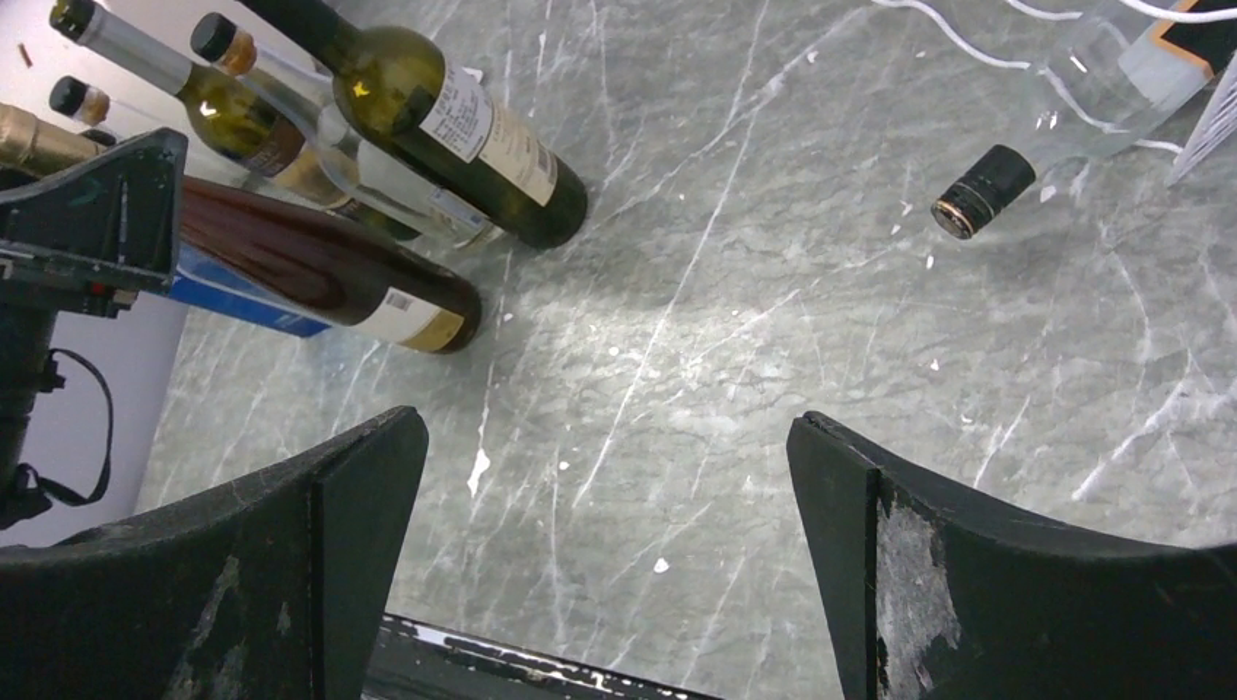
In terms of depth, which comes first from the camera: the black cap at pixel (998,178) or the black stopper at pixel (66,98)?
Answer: The black cap is closer.
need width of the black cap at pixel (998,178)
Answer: Around 2.7 cm, I'd say.
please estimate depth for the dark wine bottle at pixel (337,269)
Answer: The dark wine bottle at pixel (337,269) sits about 43.5 cm away.
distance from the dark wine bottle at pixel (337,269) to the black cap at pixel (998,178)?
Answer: About 41.3 cm.
